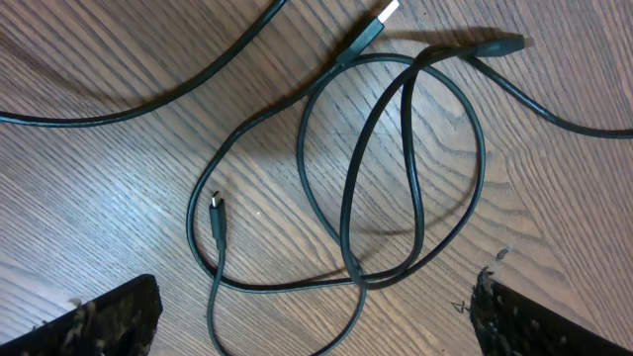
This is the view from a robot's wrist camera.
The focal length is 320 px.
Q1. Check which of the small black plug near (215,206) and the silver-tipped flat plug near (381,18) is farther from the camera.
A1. the small black plug

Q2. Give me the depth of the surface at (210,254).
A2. 8.6 in

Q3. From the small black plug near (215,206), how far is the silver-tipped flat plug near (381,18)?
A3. 5.6 in

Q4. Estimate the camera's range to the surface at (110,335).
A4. 2.9 in

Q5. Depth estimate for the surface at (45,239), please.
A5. 7.9 in

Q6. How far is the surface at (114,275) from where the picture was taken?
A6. 8.6 in

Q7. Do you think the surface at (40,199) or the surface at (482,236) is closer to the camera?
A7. the surface at (40,199)

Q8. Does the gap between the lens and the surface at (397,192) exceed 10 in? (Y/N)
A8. N

